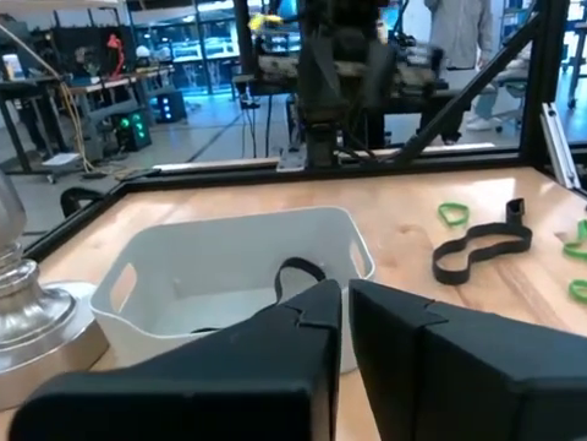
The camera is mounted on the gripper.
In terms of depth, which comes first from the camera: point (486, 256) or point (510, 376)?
point (510, 376)
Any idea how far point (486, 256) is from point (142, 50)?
4.695 m
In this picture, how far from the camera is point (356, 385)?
0.278 m
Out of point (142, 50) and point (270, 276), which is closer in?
point (270, 276)
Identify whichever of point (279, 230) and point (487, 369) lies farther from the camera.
point (279, 230)
